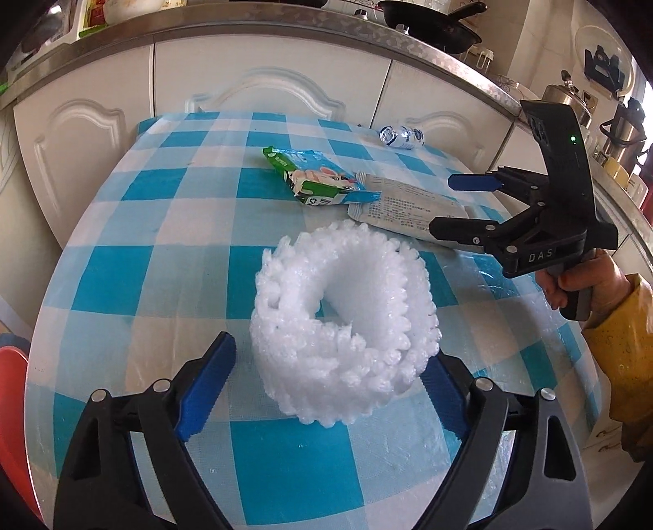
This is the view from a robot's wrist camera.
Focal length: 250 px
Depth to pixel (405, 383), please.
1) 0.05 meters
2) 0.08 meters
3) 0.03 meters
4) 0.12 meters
2
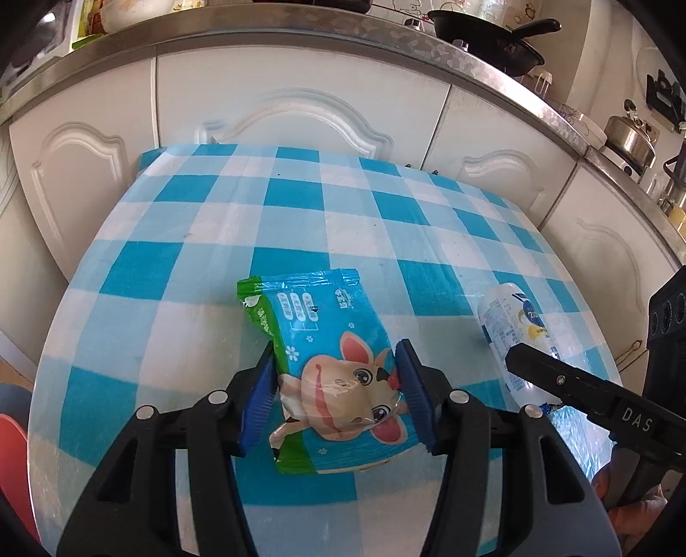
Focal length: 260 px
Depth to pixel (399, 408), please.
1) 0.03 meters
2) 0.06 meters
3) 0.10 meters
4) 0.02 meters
3
